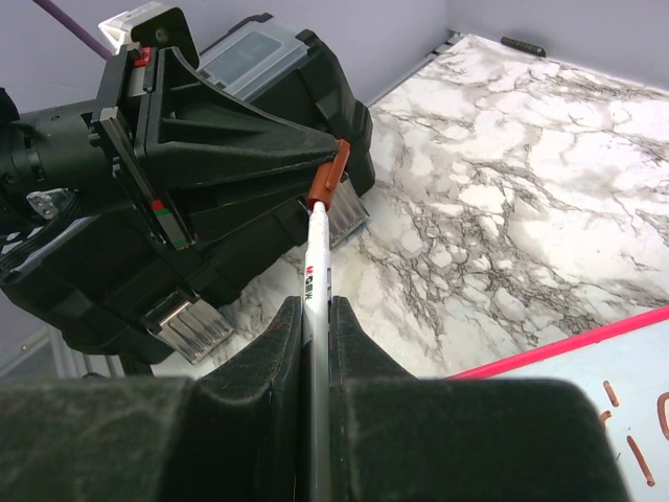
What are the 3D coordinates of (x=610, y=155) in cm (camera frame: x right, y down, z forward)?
(32.2, -11.5, 47.7)

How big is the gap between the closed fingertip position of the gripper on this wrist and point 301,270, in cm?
38.2

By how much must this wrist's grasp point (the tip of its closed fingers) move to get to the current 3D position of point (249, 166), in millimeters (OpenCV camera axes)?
(-33, -58, 34)

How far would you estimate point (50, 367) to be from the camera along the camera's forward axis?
57.7 cm

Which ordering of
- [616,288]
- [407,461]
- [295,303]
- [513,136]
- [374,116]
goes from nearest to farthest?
[407,461]
[295,303]
[616,288]
[513,136]
[374,116]

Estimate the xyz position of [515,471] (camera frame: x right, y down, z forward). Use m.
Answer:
(0.014, 0.017, 0.031)

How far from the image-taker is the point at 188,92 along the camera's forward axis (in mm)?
209

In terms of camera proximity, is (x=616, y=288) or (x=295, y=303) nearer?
(x=295, y=303)

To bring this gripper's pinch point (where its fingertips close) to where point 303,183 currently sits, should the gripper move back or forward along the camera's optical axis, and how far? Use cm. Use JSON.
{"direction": "forward", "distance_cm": 5.1}

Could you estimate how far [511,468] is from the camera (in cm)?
3.1

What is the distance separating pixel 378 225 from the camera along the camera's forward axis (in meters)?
0.53

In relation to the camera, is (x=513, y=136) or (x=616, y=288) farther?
(x=513, y=136)

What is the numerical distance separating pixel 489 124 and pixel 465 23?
258 millimetres

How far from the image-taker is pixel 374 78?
0.72m

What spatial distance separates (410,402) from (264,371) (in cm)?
5.2

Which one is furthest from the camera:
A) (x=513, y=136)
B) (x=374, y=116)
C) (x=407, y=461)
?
(x=374, y=116)

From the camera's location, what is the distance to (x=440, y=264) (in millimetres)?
470

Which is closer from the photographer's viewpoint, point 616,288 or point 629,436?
point 629,436

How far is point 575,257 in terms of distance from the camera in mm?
424

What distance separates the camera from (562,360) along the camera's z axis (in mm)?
212

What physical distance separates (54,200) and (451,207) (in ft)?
1.38

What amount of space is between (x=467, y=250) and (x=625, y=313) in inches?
6.35

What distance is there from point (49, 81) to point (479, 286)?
0.53 meters

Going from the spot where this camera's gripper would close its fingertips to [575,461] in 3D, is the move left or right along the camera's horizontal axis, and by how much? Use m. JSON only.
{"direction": "right", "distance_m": 0.025}

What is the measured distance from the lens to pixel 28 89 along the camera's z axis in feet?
1.49

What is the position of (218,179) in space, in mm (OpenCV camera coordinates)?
(-53, -33, 184)

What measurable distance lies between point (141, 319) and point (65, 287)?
79mm
